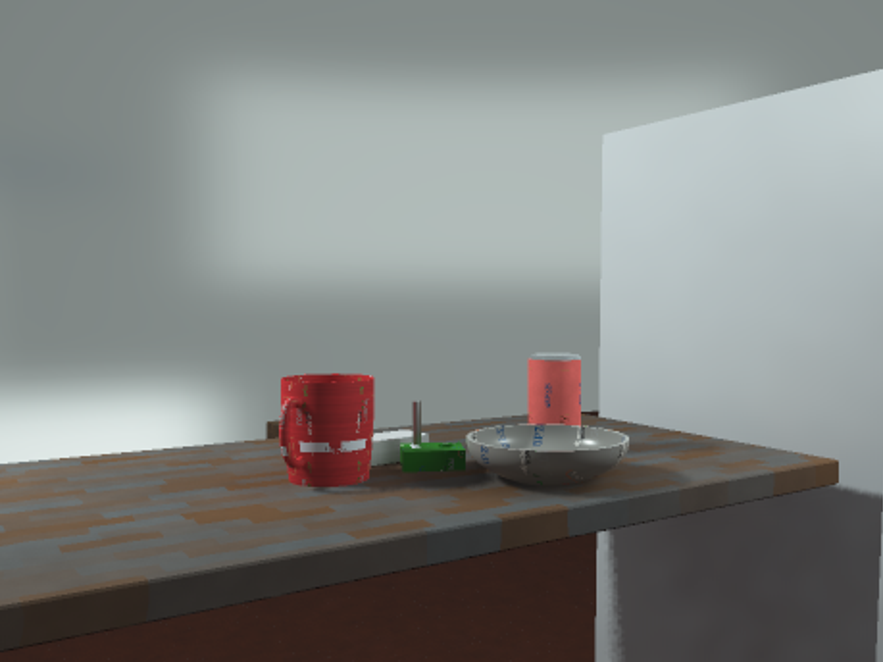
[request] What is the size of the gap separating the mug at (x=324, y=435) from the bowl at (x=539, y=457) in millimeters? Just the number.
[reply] 100
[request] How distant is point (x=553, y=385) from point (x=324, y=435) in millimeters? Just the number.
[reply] 302
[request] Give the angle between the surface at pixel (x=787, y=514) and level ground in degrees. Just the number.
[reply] 90
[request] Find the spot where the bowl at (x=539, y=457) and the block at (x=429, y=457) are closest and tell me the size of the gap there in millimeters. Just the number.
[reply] 15
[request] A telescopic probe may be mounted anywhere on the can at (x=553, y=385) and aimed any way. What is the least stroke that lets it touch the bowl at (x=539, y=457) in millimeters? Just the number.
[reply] 42
